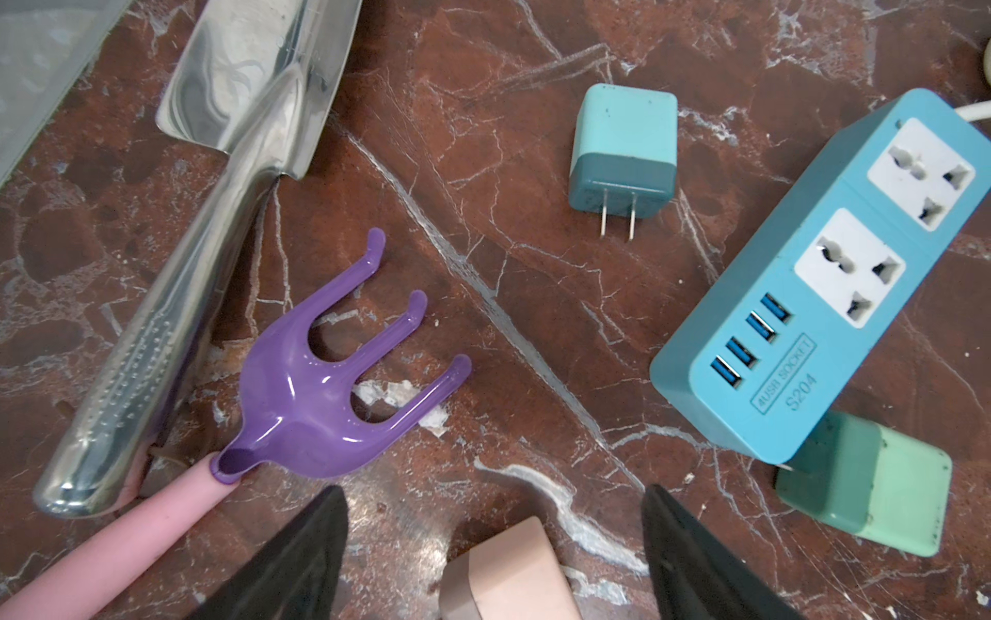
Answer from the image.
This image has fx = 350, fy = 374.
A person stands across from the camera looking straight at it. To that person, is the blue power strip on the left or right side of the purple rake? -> left
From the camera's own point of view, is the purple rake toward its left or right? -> left
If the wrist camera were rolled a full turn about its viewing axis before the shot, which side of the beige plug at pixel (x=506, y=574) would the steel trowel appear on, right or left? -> left
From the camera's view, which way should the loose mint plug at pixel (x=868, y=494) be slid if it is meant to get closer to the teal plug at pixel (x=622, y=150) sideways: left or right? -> left
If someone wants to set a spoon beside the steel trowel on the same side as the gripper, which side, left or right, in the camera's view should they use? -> right
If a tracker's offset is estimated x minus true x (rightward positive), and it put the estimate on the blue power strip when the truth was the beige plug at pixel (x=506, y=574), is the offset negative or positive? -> positive
